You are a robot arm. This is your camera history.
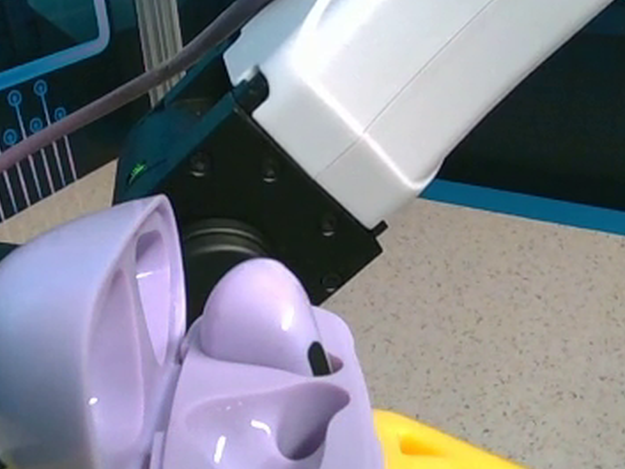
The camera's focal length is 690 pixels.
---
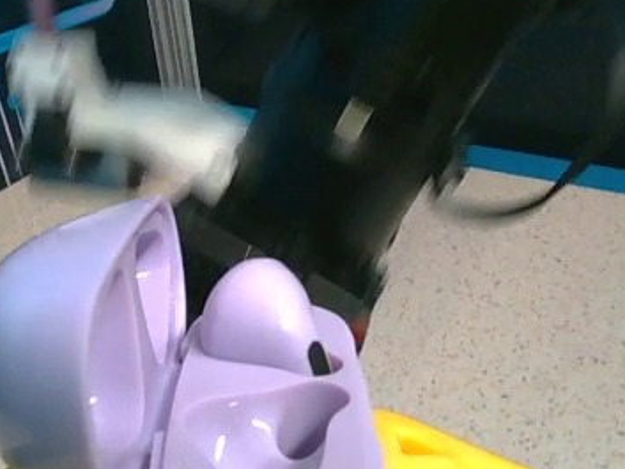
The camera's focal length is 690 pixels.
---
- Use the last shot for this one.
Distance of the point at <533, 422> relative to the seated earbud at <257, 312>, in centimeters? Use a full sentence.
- From the seated earbud at <257, 312> to the point at <533, 422> it is 38.9 cm.
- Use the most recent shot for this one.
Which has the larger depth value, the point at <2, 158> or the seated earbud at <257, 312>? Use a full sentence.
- Depth comparison of the point at <2, 158> and the seated earbud at <257, 312>: the farther is the point at <2, 158>.
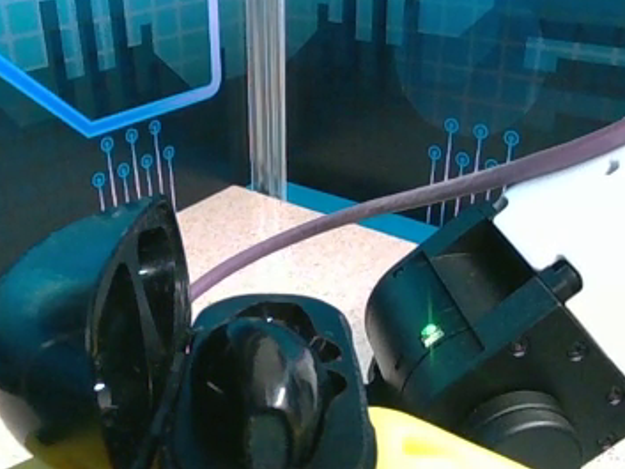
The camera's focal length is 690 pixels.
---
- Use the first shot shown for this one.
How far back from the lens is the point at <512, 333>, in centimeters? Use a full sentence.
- The camera depth at the point at <512, 333> is 53.7 cm.
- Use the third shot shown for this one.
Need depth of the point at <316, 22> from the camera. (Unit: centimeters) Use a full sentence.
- In camera coordinates, the point at <316, 22> has a depth of 88.3 cm.
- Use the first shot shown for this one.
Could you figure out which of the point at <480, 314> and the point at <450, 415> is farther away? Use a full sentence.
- Of the pair the point at <480, 314> and the point at <450, 415>, the one farther out is the point at <480, 314>.
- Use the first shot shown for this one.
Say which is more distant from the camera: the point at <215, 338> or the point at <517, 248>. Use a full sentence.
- In terms of distance to the camera, between the point at <215, 338> and the point at <517, 248> the larger belongs to the point at <517, 248>.
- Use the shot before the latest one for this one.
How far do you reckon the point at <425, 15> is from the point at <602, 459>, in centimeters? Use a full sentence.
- The Euclidean distance from the point at <425, 15> to the point at <602, 459> measures 32.0 cm.
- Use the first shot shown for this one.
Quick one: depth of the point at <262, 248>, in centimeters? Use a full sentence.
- Judging by eye, the point at <262, 248> is 17.1 cm from the camera.
